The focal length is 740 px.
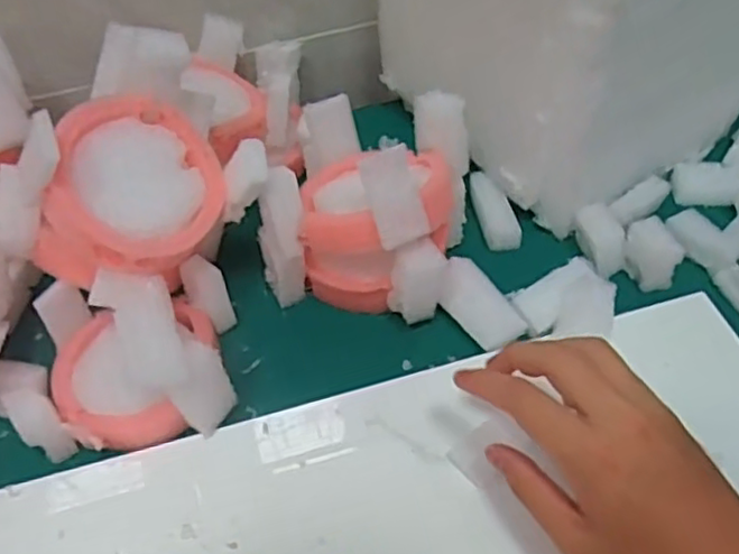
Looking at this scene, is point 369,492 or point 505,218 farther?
point 505,218

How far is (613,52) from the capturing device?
0.43m

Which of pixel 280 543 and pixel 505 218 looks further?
pixel 505 218

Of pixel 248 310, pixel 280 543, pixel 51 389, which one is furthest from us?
pixel 248 310

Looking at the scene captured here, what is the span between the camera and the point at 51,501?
0.42 meters

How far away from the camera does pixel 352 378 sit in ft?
1.58

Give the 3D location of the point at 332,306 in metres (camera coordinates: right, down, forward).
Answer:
(-0.026, 0.020, 0.510)

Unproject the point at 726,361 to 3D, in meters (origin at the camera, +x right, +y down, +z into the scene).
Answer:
(0.227, 0.054, 0.474)

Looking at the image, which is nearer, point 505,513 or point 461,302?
point 505,513

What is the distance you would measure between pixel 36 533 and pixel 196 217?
0.648 feet

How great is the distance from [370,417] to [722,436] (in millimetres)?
217

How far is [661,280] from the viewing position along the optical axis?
0.51 metres

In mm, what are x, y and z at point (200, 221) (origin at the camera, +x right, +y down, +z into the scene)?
(-100, -33, 439)

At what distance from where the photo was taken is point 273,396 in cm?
47.3

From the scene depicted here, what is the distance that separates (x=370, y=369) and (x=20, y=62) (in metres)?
0.34

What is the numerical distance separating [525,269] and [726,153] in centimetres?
19.7

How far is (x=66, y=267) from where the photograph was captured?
45.8 centimetres

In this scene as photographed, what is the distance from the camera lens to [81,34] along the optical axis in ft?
1.84

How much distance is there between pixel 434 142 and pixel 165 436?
253 millimetres

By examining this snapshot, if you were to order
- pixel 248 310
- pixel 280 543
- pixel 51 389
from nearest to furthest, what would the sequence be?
pixel 280 543 < pixel 51 389 < pixel 248 310

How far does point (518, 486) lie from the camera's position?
36.1 centimetres

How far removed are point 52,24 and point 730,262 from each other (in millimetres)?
518

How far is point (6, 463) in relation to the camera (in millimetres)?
457
